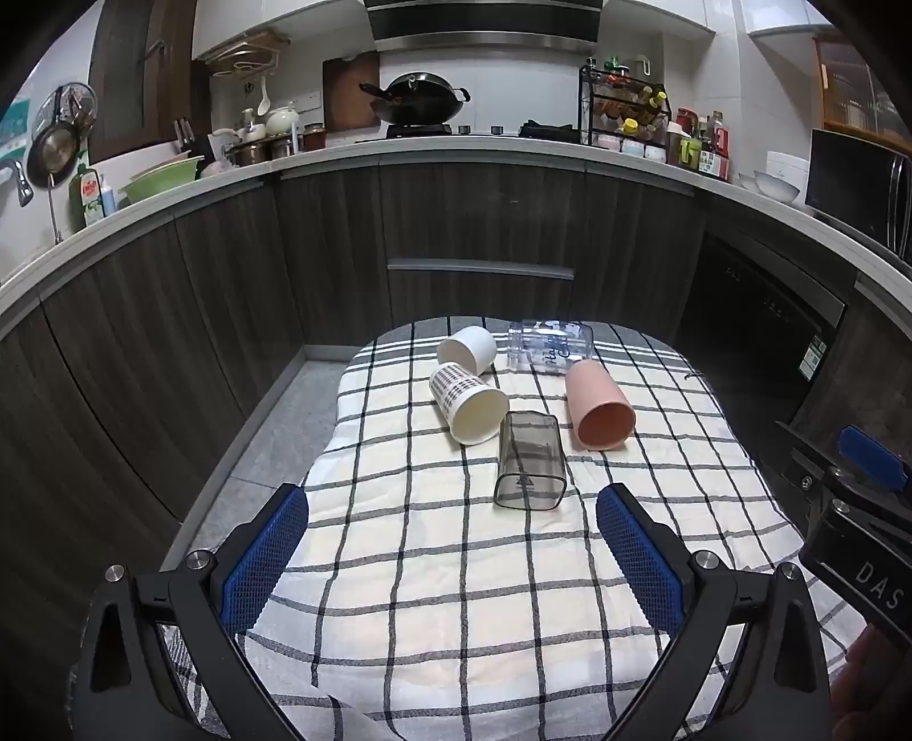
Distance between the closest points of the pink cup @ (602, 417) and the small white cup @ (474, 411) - 0.072 m
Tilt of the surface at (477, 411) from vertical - 7 degrees
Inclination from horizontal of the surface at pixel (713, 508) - 0 degrees
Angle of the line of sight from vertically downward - 54 degrees
